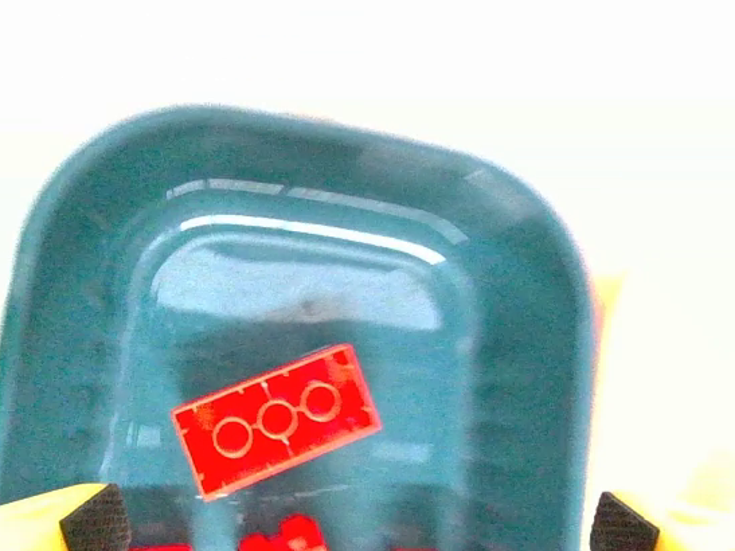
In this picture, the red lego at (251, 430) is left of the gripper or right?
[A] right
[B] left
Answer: B
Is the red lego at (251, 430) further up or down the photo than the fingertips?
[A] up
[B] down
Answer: A
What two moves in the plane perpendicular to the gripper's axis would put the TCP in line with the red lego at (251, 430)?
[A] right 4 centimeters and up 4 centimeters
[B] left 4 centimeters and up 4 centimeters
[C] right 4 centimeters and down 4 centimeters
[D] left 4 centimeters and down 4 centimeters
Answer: D
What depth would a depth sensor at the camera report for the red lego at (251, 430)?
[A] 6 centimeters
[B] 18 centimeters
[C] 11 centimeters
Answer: B
